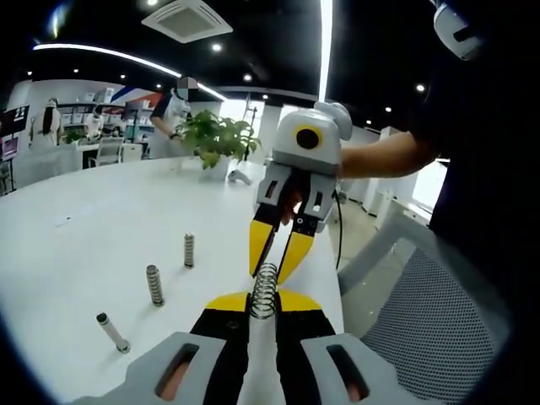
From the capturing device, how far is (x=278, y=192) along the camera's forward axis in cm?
18.3

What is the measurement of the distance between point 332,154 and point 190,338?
0.190 m

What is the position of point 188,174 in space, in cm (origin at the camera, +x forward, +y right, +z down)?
(83.9, -40.1, -18.2)

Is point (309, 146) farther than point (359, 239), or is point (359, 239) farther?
point (359, 239)

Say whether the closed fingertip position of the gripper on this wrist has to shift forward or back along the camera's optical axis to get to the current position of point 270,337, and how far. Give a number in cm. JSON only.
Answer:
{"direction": "forward", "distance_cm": 5.1}

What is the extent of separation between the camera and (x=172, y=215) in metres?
0.393

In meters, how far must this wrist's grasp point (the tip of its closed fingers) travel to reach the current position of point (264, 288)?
0.008

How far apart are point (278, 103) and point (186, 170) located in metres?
5.006

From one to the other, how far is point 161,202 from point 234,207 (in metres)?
0.219

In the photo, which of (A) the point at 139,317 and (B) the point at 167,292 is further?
(B) the point at 167,292

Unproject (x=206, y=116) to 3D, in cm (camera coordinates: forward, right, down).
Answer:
(73.5, -29.0, -44.3)

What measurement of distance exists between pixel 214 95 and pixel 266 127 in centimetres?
199.9

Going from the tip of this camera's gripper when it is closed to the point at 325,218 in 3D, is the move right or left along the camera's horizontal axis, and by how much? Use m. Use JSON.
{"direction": "right", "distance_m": 0.053}

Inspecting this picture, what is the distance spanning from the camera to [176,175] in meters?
0.778

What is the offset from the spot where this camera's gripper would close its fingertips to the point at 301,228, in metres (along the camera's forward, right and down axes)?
(0.042, 0.027, -0.042)

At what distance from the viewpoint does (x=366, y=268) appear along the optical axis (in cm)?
28.3

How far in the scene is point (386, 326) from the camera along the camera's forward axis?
0.173m

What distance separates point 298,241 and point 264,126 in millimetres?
5538

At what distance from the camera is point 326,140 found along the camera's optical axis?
0.162 meters

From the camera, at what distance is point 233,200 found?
0.594 m

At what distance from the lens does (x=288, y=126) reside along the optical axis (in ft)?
0.539

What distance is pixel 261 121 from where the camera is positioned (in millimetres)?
5032

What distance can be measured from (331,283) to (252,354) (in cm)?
19.1

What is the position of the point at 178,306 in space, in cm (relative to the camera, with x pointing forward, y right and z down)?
(17.5, -10.8, 11.8)

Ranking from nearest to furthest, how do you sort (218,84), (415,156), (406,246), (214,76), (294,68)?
(406,246)
(415,156)
(294,68)
(214,76)
(218,84)

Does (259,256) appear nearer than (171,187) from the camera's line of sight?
Yes

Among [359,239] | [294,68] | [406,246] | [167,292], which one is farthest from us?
[294,68]
